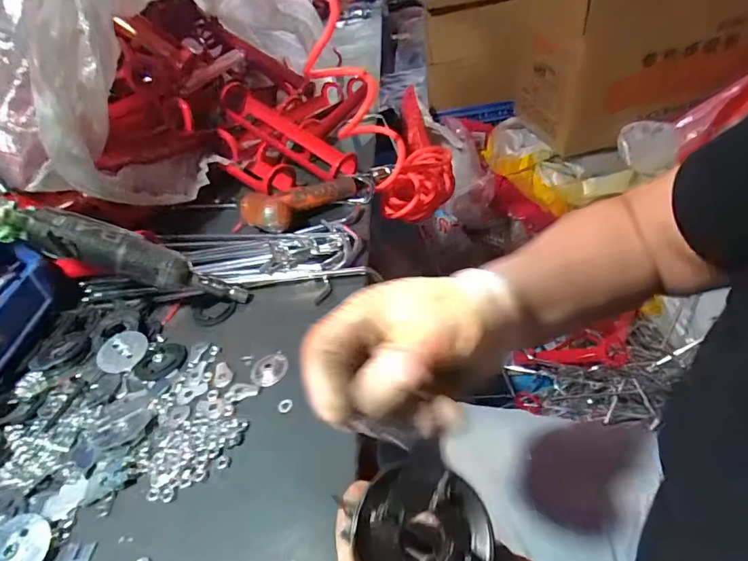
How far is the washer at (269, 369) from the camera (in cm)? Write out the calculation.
Edge pixels: (250, 369), (287, 369)
Real size ~ 3.3 cm
Apparent size = 287 - 250 = 37 px
Focal length ~ 440 px
Distance from the camera = focal length * real size / apparent size = 440 * 3.3 / 37 = 39.2 cm
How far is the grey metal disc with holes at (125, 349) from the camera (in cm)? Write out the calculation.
Edge pixels: (97, 352), (146, 352)
Real size ~ 4.9 cm
Apparent size = 146 - 97 = 49 px
Distance from the camera = focal length * real size / apparent size = 440 * 4.9 / 49 = 44.0 cm
